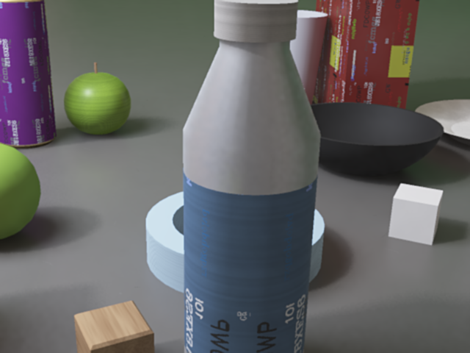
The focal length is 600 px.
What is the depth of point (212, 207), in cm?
22.2
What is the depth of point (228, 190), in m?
0.22
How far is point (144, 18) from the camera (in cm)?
148.1
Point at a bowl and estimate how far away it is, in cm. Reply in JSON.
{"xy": [372, 131], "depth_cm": 57.2}
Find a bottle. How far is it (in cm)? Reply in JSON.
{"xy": [250, 188], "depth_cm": 21.5}
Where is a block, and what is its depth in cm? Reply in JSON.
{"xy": [415, 213], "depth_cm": 39.0}
